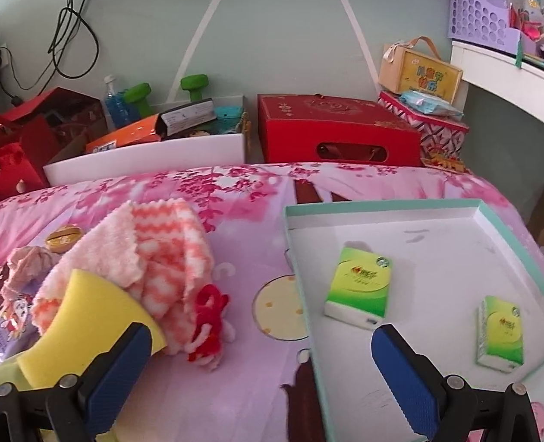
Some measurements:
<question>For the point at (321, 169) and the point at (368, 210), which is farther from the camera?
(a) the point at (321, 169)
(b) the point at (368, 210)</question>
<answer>a</answer>
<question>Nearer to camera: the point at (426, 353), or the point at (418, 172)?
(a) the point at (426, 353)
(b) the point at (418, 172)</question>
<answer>a</answer>
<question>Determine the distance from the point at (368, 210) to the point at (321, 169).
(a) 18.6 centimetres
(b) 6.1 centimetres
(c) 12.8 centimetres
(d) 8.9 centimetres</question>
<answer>c</answer>
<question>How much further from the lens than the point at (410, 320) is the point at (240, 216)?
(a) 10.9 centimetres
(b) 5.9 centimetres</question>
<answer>a</answer>
